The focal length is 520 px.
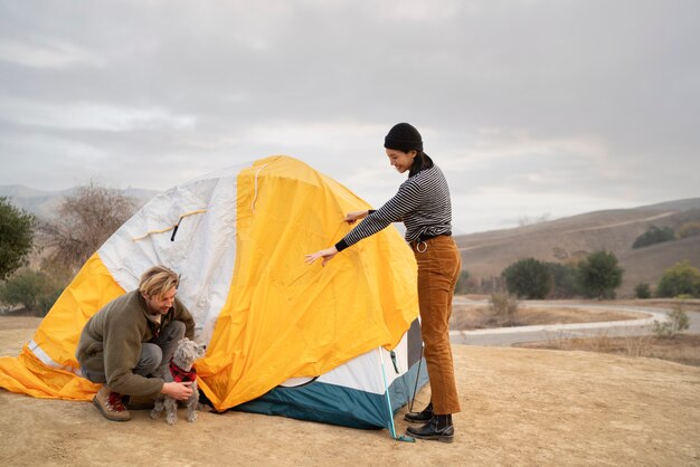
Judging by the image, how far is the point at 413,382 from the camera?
17.3ft

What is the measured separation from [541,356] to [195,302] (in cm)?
559

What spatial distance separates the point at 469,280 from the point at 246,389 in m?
48.8

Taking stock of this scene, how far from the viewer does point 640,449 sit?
4117 mm

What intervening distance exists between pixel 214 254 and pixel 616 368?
572 cm

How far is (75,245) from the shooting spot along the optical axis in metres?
19.5

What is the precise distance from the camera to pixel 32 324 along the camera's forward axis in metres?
12.0

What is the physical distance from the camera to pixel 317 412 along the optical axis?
4.25m

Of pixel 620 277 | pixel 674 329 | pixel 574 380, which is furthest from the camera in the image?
pixel 620 277

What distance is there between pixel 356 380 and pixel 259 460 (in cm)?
108

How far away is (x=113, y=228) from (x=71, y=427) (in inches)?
688

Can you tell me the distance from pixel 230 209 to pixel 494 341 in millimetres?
13497

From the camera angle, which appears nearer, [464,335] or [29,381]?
[29,381]

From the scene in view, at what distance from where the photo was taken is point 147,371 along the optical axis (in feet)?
13.1

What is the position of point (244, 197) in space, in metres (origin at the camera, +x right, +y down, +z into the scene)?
(-1.03, -0.35, 5.05)

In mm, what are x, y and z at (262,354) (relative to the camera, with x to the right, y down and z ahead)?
(-751, 1038, 4457)

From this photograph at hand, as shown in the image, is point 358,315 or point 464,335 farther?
point 464,335

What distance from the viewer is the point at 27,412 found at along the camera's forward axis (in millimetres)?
4000

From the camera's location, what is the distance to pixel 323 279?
182 inches

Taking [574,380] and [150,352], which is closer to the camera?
[150,352]

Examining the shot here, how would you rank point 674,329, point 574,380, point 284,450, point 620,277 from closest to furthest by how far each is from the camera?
point 284,450 < point 574,380 < point 674,329 < point 620,277

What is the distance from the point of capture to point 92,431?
3.74 meters

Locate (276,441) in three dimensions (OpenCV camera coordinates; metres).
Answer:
(-0.54, 1.53, 3.82)
